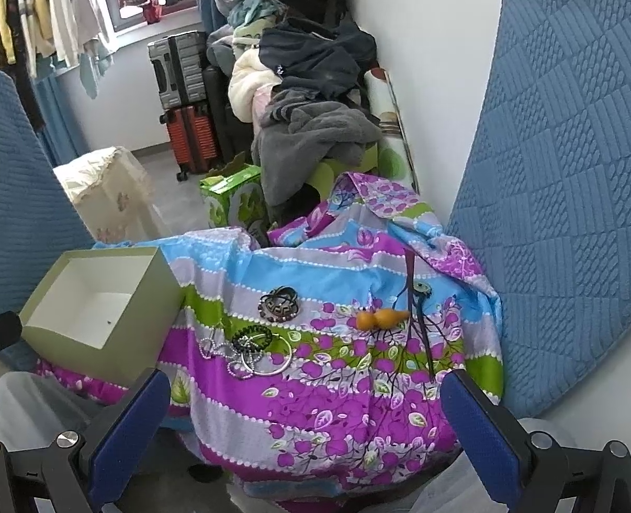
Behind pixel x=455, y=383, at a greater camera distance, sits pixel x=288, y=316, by 0.35 metres.
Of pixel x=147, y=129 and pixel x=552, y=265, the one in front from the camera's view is pixel x=552, y=265.
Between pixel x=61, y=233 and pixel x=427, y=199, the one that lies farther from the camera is pixel x=427, y=199.
